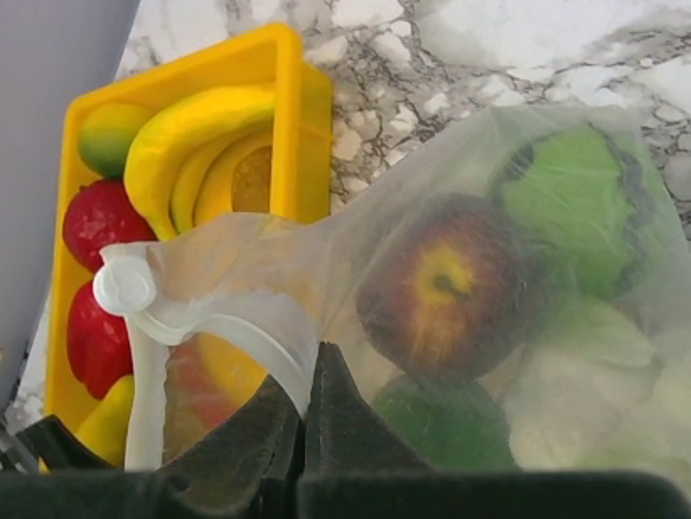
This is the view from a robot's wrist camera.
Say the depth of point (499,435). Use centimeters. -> The depth is 24.8 cm.
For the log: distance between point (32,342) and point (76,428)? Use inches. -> approx 8.2 in
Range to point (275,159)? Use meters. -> About 0.391 m from the camera.
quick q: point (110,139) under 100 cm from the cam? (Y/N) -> Y
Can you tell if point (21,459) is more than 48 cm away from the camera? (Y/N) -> N
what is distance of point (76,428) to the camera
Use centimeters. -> 51.5 cm, roughly.
